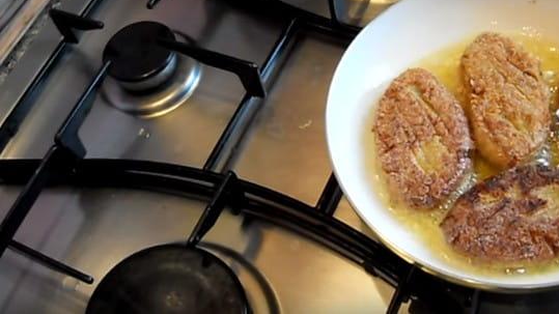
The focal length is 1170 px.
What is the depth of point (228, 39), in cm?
91.8
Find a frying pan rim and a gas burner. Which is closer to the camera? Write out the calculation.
Frying pan rim: pixel (524, 286), depth ≈ 74.4 cm
Gas burner: pixel (147, 70), depth ≈ 88.0 cm
Depths: 74.4 < 88.0
Closer to the camera: frying pan rim
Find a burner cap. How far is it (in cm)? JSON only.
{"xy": [138, 52], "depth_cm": 89.2}
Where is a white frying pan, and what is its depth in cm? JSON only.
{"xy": [553, 24], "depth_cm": 87.8}
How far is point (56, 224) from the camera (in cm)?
83.9
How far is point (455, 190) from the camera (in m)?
0.80
